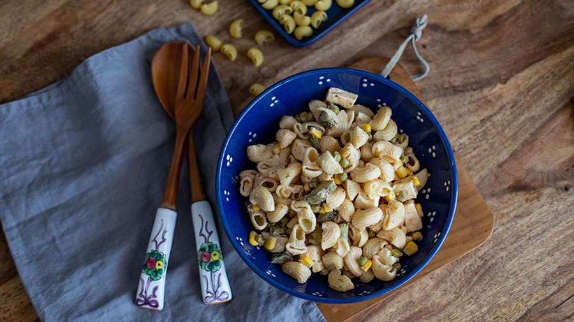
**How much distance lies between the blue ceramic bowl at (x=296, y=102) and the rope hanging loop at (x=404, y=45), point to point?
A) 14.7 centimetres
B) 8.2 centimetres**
A)

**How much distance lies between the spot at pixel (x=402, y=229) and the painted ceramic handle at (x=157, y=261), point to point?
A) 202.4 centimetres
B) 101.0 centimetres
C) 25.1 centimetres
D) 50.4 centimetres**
C)

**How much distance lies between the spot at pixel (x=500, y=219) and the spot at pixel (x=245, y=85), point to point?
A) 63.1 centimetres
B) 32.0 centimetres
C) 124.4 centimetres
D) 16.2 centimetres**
B)

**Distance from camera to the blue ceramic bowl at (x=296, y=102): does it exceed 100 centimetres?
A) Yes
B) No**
B)

